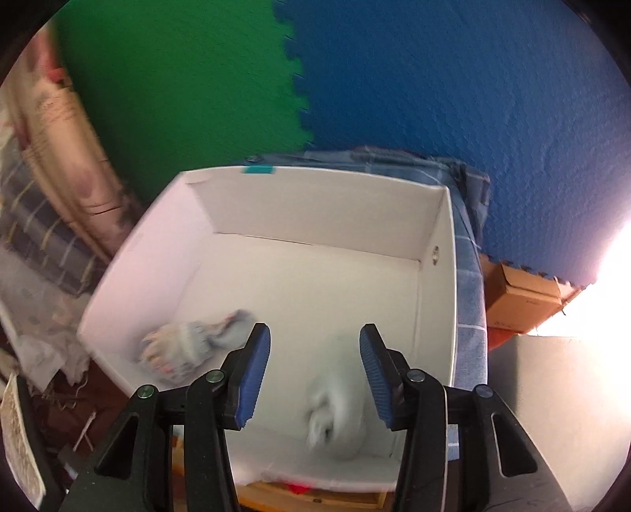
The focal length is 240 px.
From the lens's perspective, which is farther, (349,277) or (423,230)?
(349,277)

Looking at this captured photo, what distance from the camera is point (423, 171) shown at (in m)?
0.38

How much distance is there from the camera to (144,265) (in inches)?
8.84

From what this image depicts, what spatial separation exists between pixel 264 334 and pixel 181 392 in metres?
0.05

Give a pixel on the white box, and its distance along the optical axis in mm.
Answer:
[315,220], 273 mm

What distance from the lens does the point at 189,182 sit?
26.8cm

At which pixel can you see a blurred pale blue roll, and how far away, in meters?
(335, 409), 0.190 meters

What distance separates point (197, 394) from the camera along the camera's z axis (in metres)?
0.06

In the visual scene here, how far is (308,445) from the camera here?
0.18 meters

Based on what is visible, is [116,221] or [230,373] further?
[116,221]

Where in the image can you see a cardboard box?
[524, 299]

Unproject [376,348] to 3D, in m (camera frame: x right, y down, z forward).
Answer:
(0.025, 0.034, 0.093)

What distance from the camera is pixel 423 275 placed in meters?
0.25

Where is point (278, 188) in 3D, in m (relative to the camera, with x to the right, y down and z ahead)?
(-0.040, -0.083, 0.249)

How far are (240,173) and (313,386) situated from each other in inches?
9.33

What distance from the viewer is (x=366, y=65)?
28.0 cm

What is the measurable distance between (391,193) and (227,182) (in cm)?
18.2

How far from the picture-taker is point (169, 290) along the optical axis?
0.27 meters

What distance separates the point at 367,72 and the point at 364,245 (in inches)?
11.39

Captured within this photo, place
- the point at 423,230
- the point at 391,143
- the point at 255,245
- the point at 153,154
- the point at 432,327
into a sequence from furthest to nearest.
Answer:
the point at 153,154 → the point at 391,143 → the point at 255,245 → the point at 423,230 → the point at 432,327
